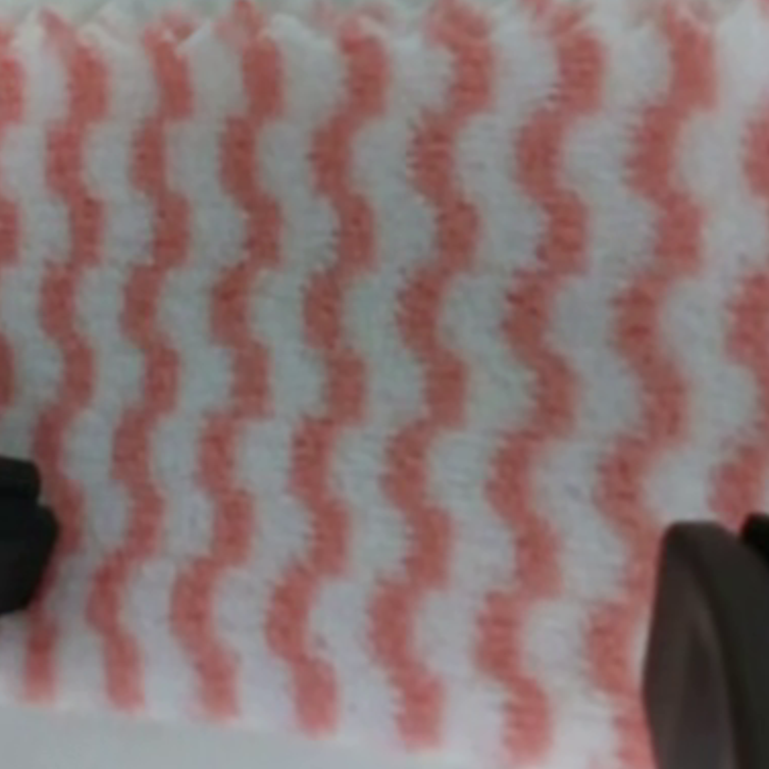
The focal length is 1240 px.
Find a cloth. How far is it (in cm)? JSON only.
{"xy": [368, 315], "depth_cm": 17.6}
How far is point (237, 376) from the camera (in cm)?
18.0
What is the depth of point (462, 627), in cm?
17.1
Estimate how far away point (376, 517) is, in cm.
17.4
